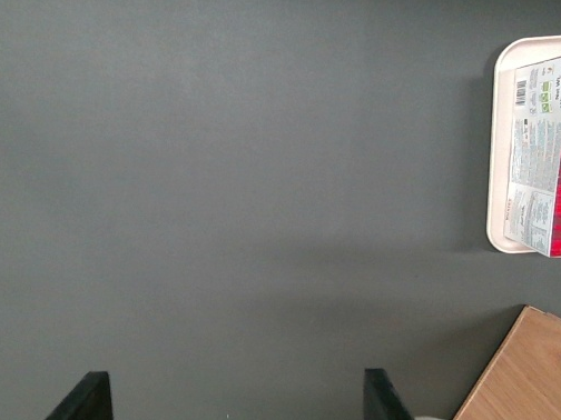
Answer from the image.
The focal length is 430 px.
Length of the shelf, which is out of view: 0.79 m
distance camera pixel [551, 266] around 586 mm
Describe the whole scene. A plain grey surface fills most of the view, with two dark gripper fingers poking in at the bottom. At the right edge, a pale tray with rounded corners holds a white and red package with a barcode and small print. A light brown wooden object is partly visible in the bottom right corner.
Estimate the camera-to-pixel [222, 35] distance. around 534 mm
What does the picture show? A mostly empty grey surface with a printed package in a pale tray at the right edge and a wooden object in the bottom right corner.
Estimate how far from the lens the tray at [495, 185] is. around 565 mm
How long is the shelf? 0.79 m
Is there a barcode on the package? Yes, the package has a barcode.
